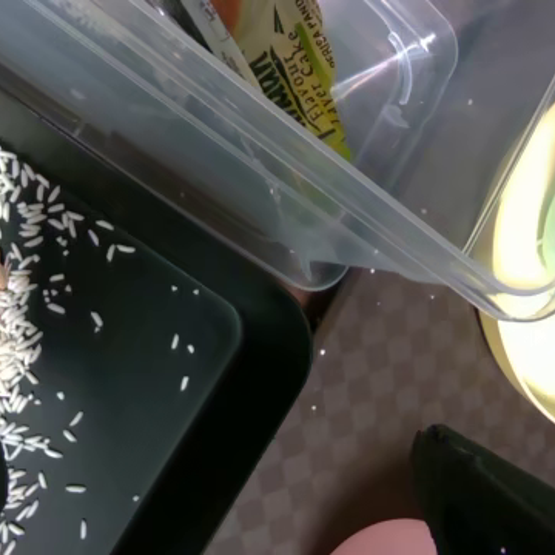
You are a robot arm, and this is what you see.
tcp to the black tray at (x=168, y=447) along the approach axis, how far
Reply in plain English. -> Approx. 8.1cm.
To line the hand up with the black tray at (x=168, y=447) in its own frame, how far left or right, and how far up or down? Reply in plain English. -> Go 1.4cm left and 7.9cm down.
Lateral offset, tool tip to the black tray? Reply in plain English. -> About 1.4cm left.
